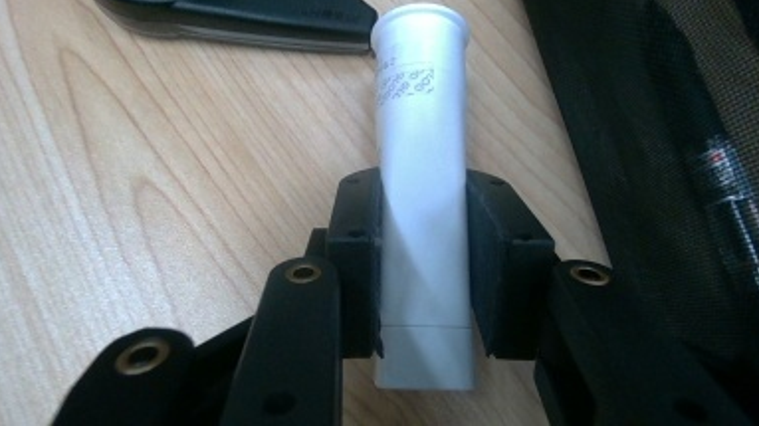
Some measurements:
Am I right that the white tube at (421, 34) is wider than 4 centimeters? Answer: no
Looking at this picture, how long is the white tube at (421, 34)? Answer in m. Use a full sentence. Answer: The actual length of the white tube at (421, 34) is close to 0.080 meters.
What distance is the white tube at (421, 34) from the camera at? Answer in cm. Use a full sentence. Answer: From where the picture was taken, the white tube at (421, 34) is about 9.5 centimeters away.
